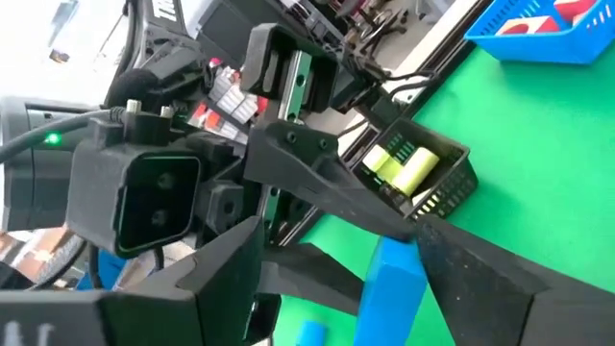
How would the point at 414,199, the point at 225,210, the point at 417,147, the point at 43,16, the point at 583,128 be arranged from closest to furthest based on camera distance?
1. the point at 225,210
2. the point at 583,128
3. the point at 414,199
4. the point at 417,147
5. the point at 43,16

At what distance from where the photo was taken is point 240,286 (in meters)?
0.08

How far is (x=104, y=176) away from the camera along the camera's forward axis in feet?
0.44

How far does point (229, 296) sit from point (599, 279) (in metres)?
0.26

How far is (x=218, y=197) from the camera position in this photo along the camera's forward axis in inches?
6.15

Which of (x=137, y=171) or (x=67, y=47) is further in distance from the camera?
(x=67, y=47)

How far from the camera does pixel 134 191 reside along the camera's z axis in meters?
0.13

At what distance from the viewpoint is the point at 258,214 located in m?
0.17

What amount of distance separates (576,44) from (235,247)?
1.155ft

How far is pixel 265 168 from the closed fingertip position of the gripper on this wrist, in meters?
0.06

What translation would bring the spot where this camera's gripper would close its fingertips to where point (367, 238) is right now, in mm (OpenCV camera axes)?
(68, 68, 307)

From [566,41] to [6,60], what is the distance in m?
3.41

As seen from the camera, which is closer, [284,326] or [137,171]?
[137,171]

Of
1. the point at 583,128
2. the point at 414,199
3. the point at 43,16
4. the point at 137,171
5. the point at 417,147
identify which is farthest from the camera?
the point at 43,16

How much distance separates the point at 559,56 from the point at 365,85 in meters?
0.23

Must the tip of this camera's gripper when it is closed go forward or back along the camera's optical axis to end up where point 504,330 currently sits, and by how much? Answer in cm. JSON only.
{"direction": "back", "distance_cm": 4.5}

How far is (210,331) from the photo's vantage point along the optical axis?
0.213ft

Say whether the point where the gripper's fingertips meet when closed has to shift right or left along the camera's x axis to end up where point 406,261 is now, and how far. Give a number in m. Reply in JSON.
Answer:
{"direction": "right", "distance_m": 0.025}

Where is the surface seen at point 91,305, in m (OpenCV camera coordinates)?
(-0.025, 0.015, 0.035)

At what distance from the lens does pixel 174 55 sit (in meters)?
0.26

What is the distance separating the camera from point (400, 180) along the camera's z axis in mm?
375

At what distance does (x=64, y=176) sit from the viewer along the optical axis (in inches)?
6.58

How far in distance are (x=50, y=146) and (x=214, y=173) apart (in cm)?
8.7

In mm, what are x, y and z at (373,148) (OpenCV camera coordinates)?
(83, -33, 402)

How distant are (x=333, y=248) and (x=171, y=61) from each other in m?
0.33

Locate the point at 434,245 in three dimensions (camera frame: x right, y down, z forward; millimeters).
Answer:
(37, 21, 92)
